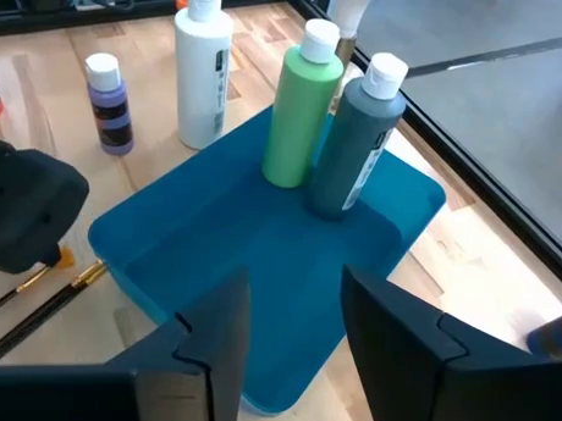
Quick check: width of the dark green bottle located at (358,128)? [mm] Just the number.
47
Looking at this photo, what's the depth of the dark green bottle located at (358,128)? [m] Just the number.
0.308
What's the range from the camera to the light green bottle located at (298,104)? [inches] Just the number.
13.1
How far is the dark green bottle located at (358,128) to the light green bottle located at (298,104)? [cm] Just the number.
5.7
